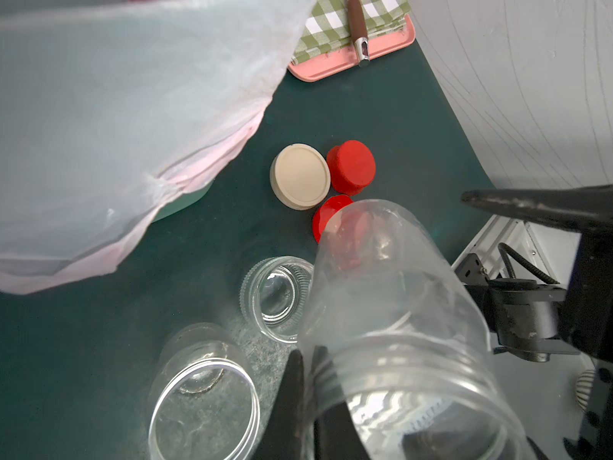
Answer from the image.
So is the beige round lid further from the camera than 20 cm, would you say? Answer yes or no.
Yes.
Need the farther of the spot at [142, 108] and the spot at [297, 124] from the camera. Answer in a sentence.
That would be the spot at [297, 124].
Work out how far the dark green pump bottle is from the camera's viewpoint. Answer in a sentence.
The camera can't see the dark green pump bottle from here.
